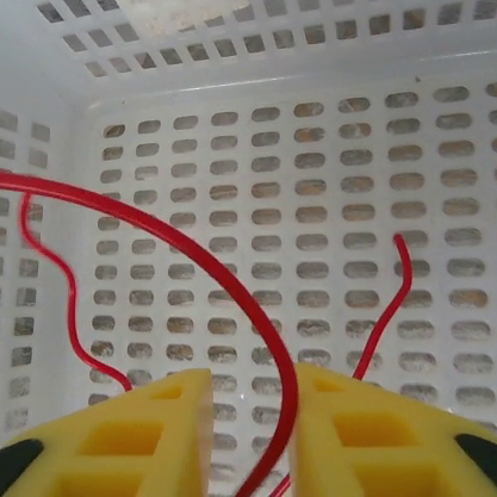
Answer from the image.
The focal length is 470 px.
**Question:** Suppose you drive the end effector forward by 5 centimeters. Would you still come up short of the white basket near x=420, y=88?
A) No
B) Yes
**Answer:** B

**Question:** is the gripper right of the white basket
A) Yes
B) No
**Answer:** B

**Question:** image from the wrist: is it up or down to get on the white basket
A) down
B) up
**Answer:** B

